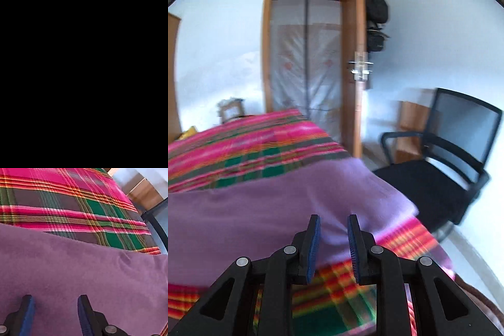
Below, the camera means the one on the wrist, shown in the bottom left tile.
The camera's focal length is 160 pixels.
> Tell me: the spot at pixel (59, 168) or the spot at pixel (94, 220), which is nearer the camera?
spot at pixel (94, 220)
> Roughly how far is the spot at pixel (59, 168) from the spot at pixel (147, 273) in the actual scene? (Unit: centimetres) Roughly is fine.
26
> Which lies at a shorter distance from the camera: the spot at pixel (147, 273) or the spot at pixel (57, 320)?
spot at pixel (57, 320)
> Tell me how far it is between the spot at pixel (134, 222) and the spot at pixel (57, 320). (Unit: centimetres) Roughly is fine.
31
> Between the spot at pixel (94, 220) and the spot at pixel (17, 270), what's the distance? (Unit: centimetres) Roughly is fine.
16
